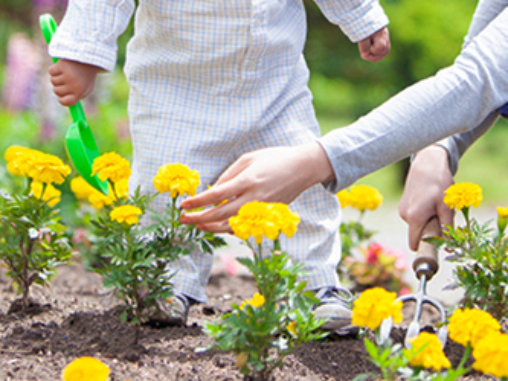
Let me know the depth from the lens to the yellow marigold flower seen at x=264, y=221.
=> About 1.03 meters.
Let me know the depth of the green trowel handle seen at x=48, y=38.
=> About 1.51 meters.
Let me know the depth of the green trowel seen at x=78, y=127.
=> About 1.48 meters.
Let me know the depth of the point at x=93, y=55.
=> About 1.37 meters.
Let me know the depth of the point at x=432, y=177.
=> About 1.37 meters.
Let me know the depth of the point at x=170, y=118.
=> About 1.48 meters.
